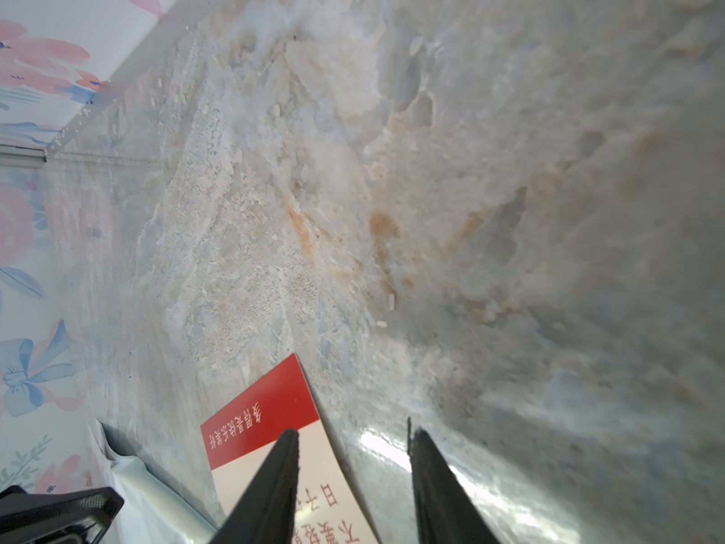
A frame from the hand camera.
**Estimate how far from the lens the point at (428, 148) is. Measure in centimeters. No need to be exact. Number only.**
10

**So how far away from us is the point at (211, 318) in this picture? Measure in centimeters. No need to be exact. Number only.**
20

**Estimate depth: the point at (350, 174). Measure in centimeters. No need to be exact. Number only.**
12

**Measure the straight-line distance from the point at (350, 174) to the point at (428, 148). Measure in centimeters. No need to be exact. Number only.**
3

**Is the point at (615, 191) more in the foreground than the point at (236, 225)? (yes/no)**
yes

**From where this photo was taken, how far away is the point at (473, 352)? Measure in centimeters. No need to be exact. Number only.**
10

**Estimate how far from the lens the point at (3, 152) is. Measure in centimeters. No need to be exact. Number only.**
54

